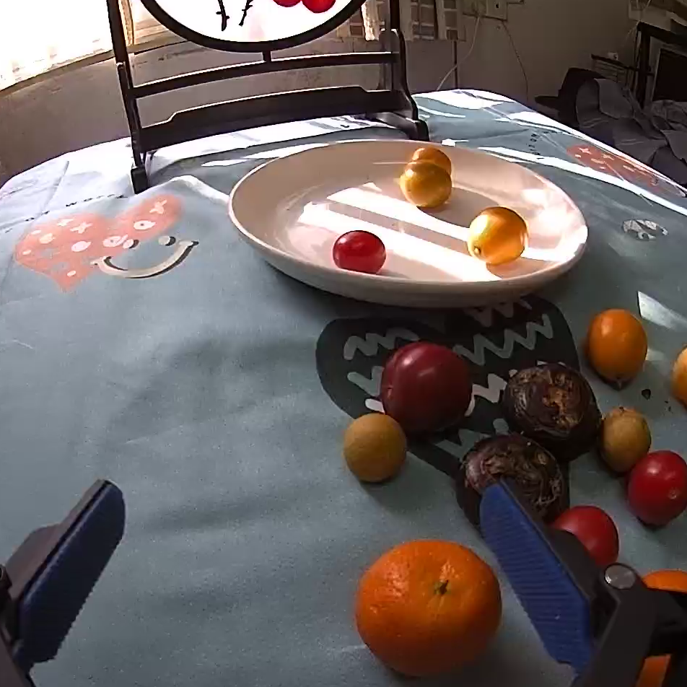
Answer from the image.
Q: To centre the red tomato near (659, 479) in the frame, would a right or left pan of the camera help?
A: right
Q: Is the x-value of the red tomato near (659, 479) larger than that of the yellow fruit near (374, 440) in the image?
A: yes
